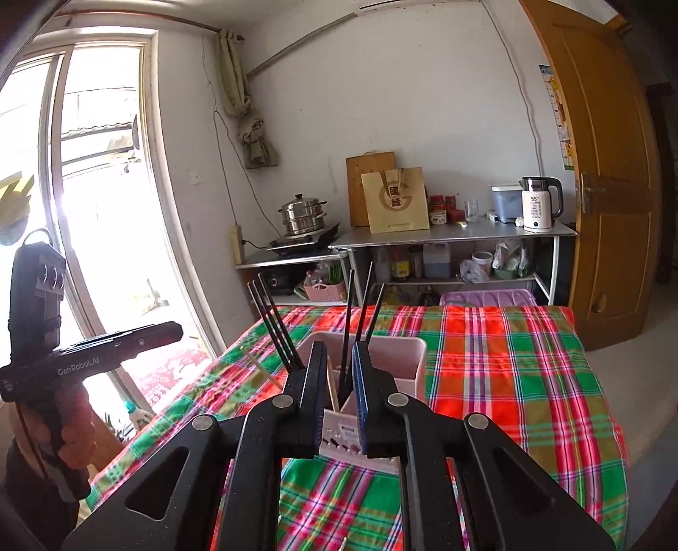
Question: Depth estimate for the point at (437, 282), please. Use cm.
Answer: Approximately 141.9 centimeters

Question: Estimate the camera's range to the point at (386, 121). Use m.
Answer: Approximately 1.315 meters

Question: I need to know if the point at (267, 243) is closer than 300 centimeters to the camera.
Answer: Yes

